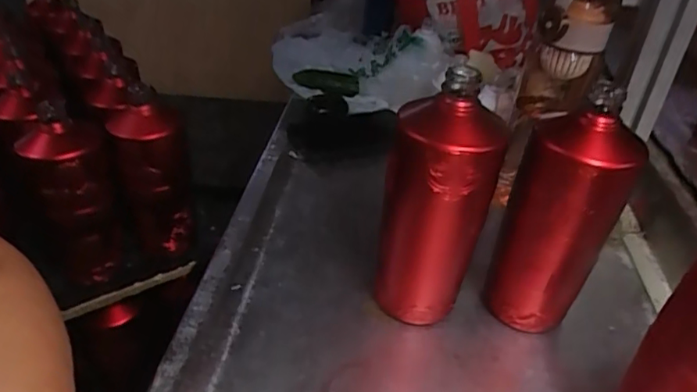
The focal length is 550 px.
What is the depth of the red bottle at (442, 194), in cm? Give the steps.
Endpoints: (465, 64), (414, 325)
Physical size ≈ 22.1 cm
Size in pixels = √((465 − 414)² + (325 − 64)²) = 266 px
Depth = focal length × physical size / size in pixels = 550 × 22.1 / 266 = 45.7 cm
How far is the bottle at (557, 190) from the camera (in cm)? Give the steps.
Endpoints: (620, 85), (504, 324)
Physical size ≈ 22.2 cm
Size in pixels = √((620 − 504)² + (324 − 85)²) = 266 px
Depth = focal length × physical size / size in pixels = 550 × 22.2 / 266 = 45.9 cm
